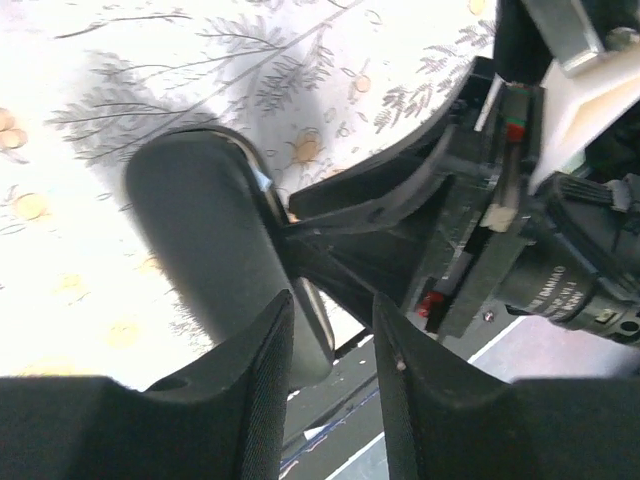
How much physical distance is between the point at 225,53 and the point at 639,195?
180 mm

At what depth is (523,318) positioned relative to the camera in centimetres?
43.9

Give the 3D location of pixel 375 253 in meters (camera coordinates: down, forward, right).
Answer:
(0.006, 0.180, 0.024)

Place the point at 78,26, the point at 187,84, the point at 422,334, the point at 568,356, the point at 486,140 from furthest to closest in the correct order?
the point at 568,356, the point at 187,84, the point at 78,26, the point at 486,140, the point at 422,334

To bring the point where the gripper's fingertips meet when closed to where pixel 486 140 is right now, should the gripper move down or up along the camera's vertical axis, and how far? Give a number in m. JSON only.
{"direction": "up", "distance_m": 0.050}

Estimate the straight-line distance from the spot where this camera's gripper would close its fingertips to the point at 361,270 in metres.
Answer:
0.04

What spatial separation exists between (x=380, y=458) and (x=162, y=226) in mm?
336

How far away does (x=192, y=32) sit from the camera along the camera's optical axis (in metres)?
0.19

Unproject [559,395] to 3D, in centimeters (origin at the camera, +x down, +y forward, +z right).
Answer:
(1.2, 3.3, 1.9)

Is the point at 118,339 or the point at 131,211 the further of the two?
the point at 118,339

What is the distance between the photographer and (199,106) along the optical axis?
0.673ft

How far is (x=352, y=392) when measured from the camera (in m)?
0.35

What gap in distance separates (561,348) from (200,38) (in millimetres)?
536

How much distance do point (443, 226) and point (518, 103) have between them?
50mm

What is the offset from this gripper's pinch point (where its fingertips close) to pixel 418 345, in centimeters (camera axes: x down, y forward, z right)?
(0.3, -5.3, 1.7)

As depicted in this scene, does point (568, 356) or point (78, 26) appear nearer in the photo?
point (78, 26)

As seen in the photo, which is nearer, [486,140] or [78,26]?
[486,140]

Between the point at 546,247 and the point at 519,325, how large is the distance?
33.4cm

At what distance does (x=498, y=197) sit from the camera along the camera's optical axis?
0.12m

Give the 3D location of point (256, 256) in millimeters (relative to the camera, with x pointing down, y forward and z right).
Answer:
(8, 196, -28)

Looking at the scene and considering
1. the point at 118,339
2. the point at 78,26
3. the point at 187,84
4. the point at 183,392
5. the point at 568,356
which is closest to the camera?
the point at 183,392

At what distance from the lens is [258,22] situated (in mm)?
201

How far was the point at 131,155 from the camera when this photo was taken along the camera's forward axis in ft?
0.66

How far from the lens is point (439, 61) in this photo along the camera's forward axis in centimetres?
25.8

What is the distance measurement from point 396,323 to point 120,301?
0.557 feet

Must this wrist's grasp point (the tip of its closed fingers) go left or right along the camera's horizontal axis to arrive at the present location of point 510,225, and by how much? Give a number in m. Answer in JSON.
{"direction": "right", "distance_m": 0.052}

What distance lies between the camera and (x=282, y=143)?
0.23 metres
